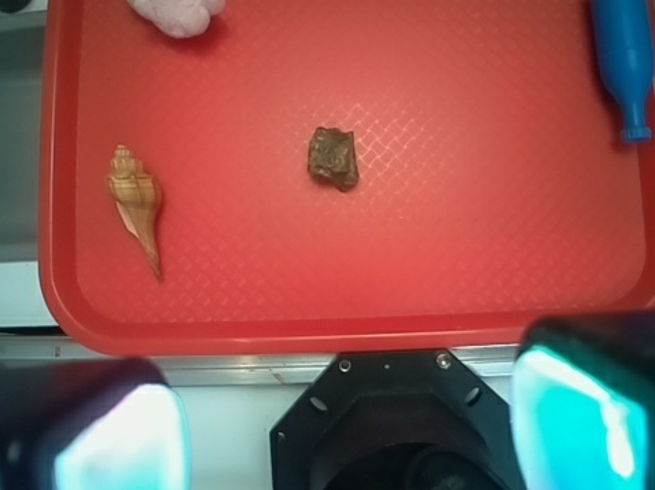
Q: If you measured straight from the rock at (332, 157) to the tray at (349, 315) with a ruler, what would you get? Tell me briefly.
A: My estimate is 10.1 cm.
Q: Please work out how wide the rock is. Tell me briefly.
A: Roughly 2.9 cm.
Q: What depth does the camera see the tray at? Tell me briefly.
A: About 29.1 cm.
